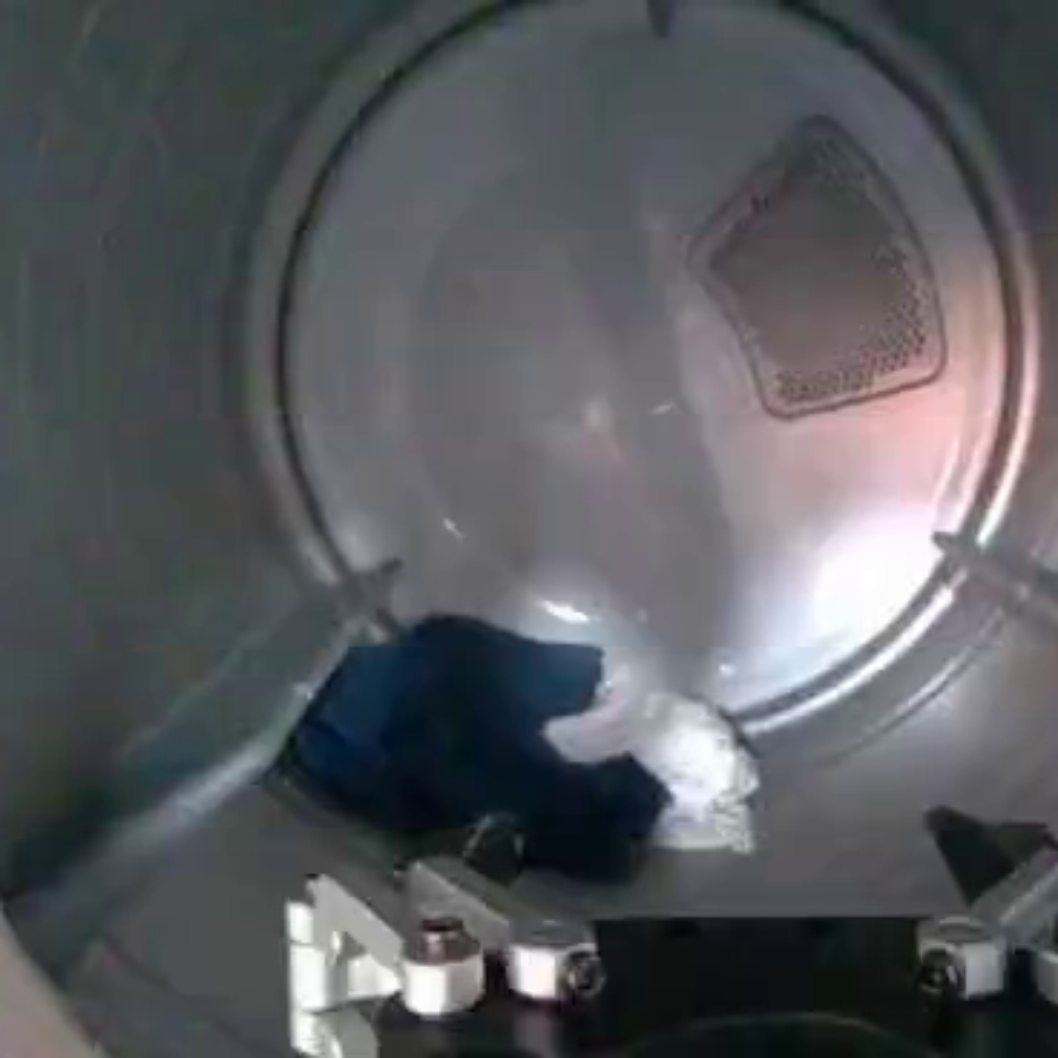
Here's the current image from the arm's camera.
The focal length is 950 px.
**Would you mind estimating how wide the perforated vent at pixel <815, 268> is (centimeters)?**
1.2 centimeters.

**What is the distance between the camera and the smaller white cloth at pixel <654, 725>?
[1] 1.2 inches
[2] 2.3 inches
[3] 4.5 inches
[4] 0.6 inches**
2

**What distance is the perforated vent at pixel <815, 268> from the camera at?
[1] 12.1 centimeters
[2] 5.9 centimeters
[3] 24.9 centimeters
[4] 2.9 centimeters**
2

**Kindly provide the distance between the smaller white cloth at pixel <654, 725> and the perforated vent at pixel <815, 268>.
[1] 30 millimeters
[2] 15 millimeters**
1

